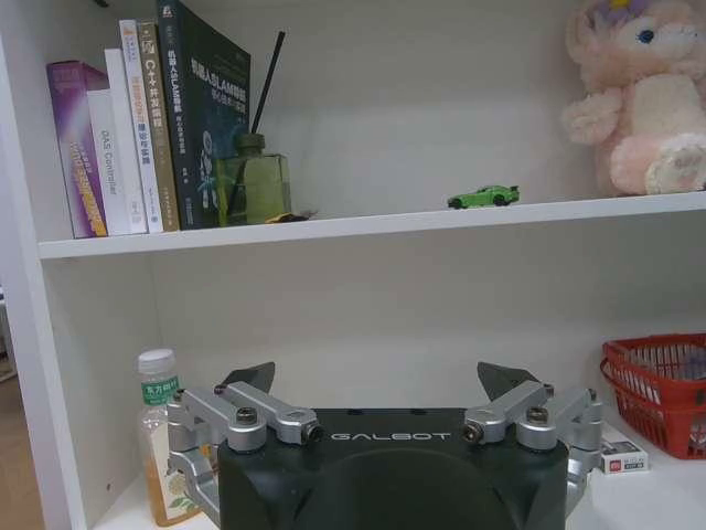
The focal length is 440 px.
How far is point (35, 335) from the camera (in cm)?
50.6
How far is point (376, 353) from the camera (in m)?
0.721
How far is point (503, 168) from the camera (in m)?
0.675
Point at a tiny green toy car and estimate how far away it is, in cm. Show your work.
Pixel: (484, 198)
Edge pixels: (448, 199), (518, 194)
Span in pixels = √((518 − 448)² + (199 − 194)²) = 70 px
Physical span ≈ 8.0 cm
Distance from the camera = focal length × physical span ÷ span in pixels = 440 × 8.0 ÷ 70 = 50.3 cm
